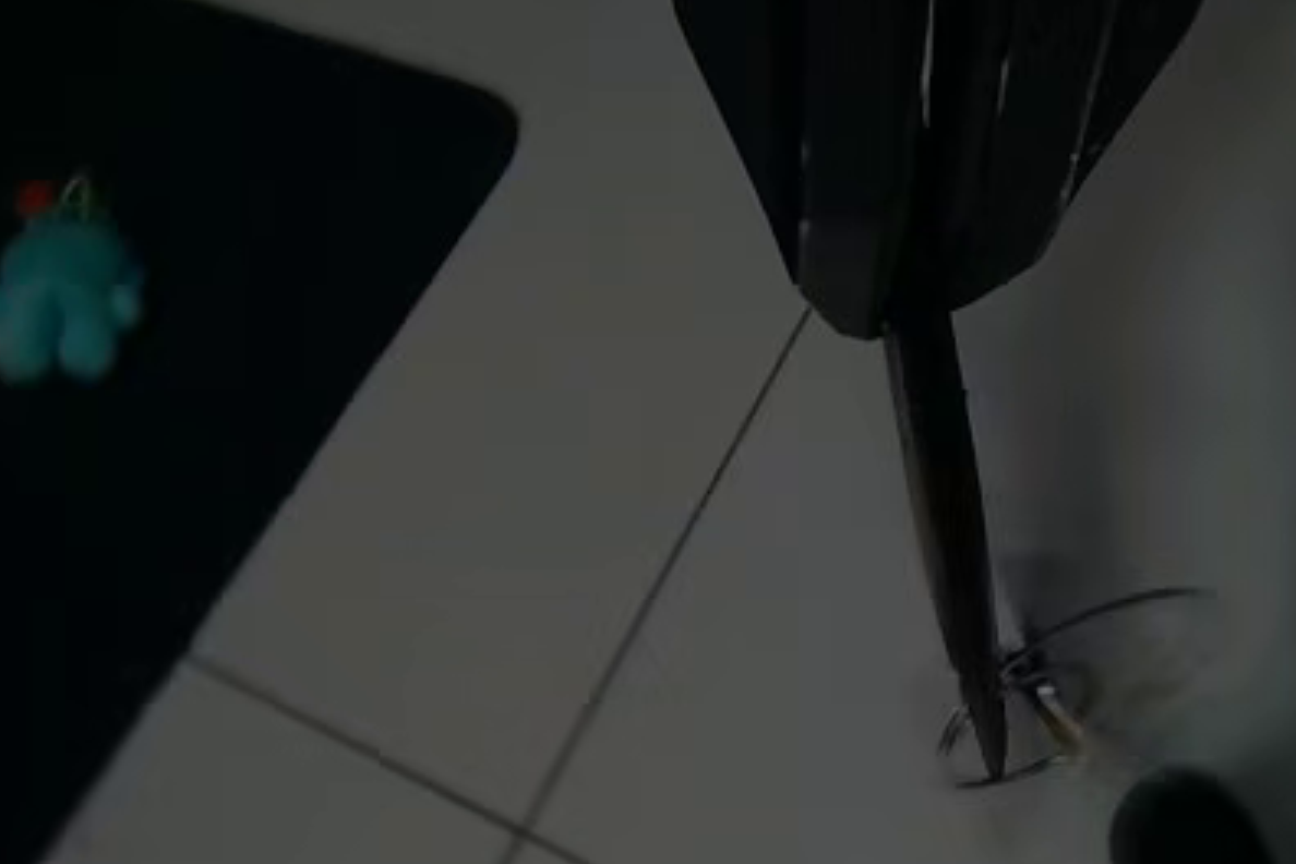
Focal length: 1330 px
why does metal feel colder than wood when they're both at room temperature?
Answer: metal conducts heat away from your skin faster than wood does.
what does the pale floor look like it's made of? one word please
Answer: tile
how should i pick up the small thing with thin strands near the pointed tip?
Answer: pinch it gently by its thicker middle so the thin strands don't bend or snag.
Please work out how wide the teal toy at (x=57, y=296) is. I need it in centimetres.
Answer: 9.2 cm or so.
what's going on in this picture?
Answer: in a dim view of a pale tiled surface, a dark pointed gripper tip reaches down to a small tangle of thin dark strands, with a teal figure on a black rounded-corner surface off to the left.
